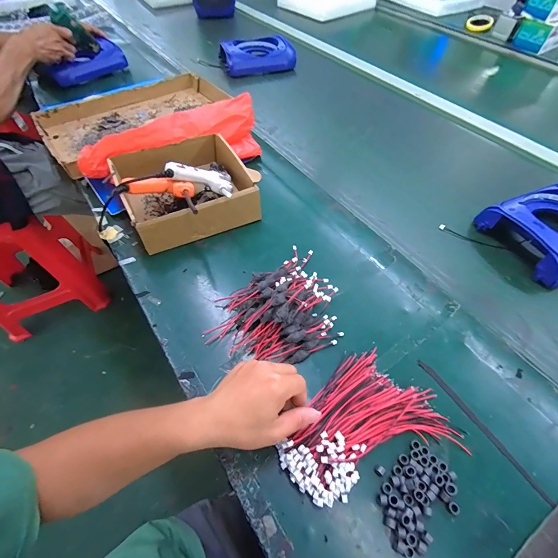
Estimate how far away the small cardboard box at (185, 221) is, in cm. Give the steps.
Endpoints: (129, 217), (261, 175)
Actual size ≈ 25.3 cm
Size in pixels = √((261 - 129)² + (217 - 175)²) = 139 px
Focal length ≈ 300 px
Depth = focal length × actual size / size in pixels = 300 × 25.3 / 139 = 54.6 cm
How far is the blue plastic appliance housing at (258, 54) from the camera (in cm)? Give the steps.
Endpoints: (220, 61), (296, 52)
Actual size ≈ 24.2 cm
Size in pixels = √((296 - 220)² + (61 - 52)²) = 77 px
Depth = focal length × actual size / size in pixels = 300 × 24.2 / 77 = 94.3 cm
